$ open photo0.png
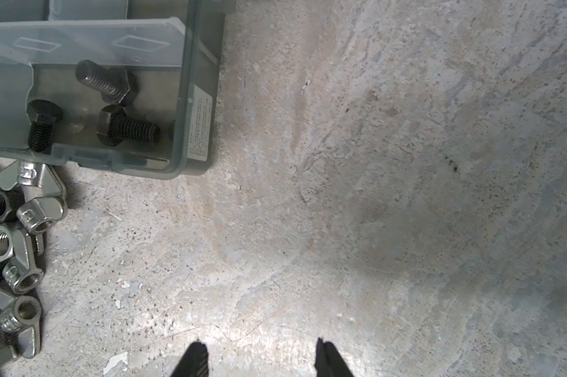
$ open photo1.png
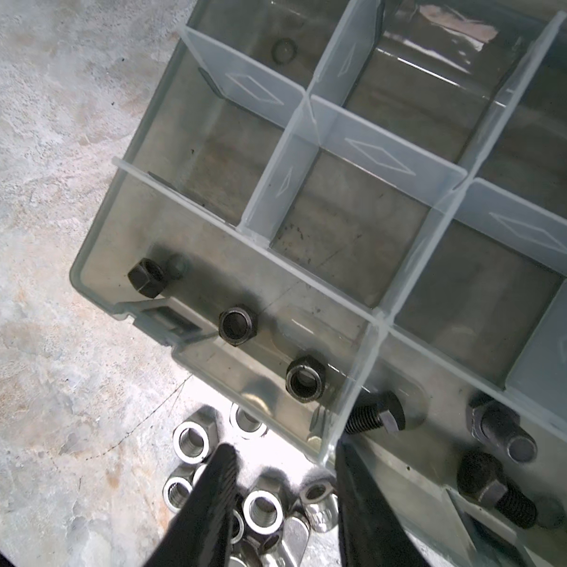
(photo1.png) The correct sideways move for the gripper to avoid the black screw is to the left.
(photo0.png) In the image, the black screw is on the left.
